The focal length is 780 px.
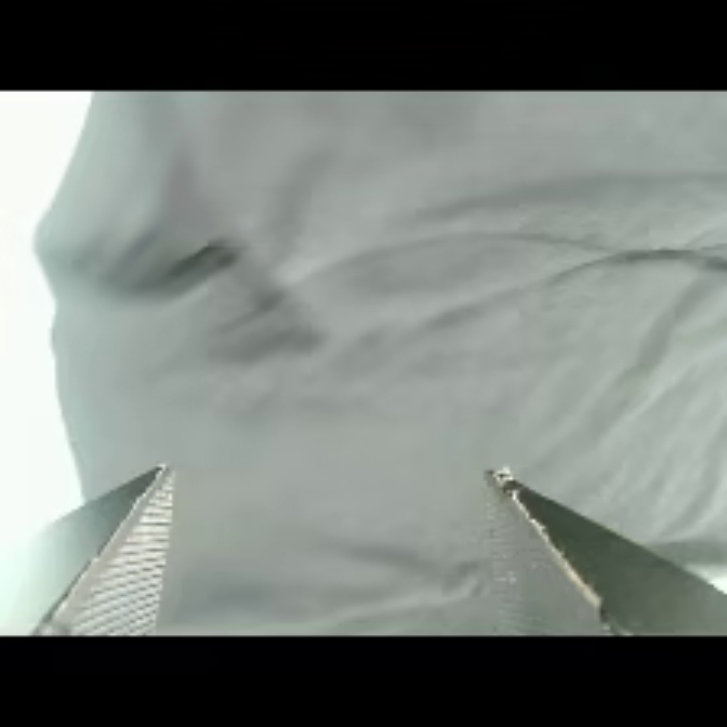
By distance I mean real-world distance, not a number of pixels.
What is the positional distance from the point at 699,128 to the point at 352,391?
0.564ft

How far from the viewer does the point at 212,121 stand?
0.224 metres

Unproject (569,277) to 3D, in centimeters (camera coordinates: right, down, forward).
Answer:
(9.3, -4.0, 31.4)

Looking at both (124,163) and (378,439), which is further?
(378,439)

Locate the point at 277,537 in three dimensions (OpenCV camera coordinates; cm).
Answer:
(-2.4, 6.4, 30.9)

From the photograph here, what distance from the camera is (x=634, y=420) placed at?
0.376m

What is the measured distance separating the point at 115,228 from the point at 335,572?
178 millimetres

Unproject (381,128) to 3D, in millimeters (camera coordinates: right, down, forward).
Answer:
(13, -79, 248)

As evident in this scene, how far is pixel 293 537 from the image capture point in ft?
1.025

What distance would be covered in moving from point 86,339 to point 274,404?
72 mm

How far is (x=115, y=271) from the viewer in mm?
230

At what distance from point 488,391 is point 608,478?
10.8cm

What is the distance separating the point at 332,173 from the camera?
24.8 centimetres

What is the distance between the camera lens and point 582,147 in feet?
0.939

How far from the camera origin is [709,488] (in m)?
0.432

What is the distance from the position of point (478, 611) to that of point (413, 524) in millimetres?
83

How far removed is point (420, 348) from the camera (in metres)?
0.296

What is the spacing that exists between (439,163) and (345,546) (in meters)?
0.160

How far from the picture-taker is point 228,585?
0.310 m

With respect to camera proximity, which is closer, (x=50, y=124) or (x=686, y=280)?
(x=50, y=124)

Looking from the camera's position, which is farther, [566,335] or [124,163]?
[566,335]
